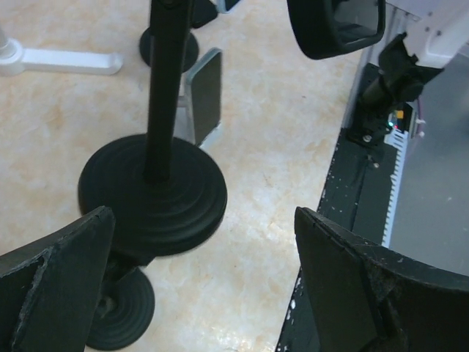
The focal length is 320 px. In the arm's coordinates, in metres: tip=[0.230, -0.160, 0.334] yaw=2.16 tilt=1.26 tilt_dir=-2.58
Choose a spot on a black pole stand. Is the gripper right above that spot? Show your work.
Black pole stand: pixel (150, 176)
Where the gripper would land: (192, 245)
Error right in the image ≈ -0.032 m
Error up in the image ≈ 0.046 m
Image right, in the arm's axes = (cos(yaw), sin(yaw)) = (cos(2.16), sin(2.16)) = (-0.556, 0.831)
Image up, in the arm's axes = (-sin(yaw), cos(yaw)) = (-0.831, -0.556)
Move = error right × image right + error up × image up = -0.032 × (-0.556, 0.831) + 0.046 × (-0.831, -0.556) = (-0.020, -0.052) m
New position = tip + move = (0.230, -0.160) + (-0.020, -0.052) = (0.210, -0.212) m
Distance to move = √((-0.020)² + (-0.052)²) = 0.056 m
Lined up (within 0.02 m)? 0.056 ≥ 0.02, so no
